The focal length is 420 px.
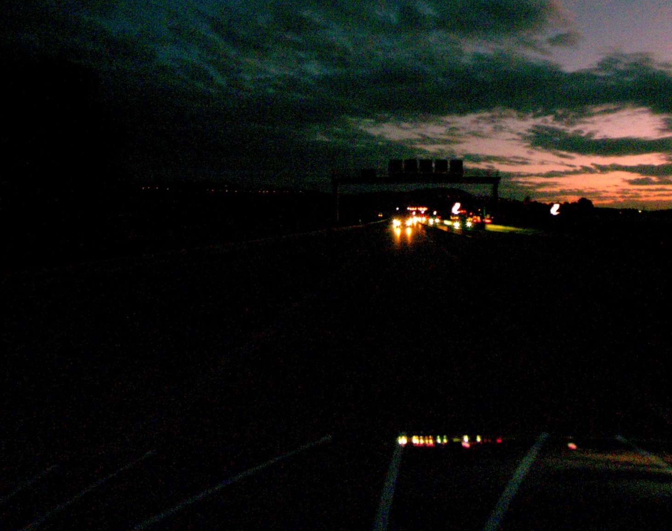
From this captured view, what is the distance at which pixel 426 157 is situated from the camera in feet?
168

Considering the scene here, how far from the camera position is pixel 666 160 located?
318 inches

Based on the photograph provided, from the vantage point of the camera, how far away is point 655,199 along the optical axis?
862cm

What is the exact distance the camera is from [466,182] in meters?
50.2

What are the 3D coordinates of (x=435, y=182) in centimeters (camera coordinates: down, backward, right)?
(-1029, -5079, 1255)

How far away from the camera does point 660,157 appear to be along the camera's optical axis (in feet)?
27.1

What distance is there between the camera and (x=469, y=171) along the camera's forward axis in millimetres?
49190

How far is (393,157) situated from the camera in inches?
1953

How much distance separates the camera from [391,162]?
51.6 m

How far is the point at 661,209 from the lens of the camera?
8430 mm

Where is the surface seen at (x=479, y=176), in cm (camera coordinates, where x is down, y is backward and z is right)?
(-1076, -4910, 1769)
